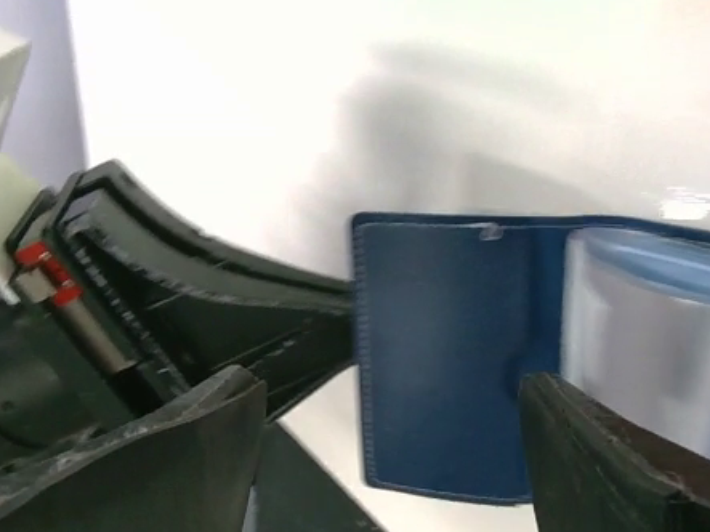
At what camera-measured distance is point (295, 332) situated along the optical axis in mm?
229

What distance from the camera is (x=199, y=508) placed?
4.08 inches

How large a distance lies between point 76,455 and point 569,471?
0.251 ft

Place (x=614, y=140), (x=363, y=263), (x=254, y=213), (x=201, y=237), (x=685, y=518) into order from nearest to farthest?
(x=685, y=518)
(x=614, y=140)
(x=363, y=263)
(x=201, y=237)
(x=254, y=213)

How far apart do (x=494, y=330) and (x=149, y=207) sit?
12.8 cm

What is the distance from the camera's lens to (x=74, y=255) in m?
0.193

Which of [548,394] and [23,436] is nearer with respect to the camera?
[548,394]

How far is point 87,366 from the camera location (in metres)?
0.197

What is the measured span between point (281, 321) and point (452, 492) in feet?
0.276

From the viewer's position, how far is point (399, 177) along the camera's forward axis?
253mm

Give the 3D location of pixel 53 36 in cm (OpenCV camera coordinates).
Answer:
(-26.9, -20.6, 60.2)

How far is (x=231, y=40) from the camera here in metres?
0.337

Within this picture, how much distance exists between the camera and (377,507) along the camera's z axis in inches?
12.66

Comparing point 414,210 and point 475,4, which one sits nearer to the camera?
point 475,4

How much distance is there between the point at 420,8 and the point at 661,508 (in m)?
0.197

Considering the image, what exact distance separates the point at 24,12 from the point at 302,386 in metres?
0.531

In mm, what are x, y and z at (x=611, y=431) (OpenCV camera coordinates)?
(41, 26, 97)

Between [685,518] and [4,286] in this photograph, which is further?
[4,286]

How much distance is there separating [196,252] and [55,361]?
6.0 cm

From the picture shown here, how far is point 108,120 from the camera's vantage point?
52.2 cm

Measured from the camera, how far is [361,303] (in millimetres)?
207

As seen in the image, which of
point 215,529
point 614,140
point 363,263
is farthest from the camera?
point 363,263

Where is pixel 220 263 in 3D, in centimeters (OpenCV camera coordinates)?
(-4.8, 0.0, 23.4)
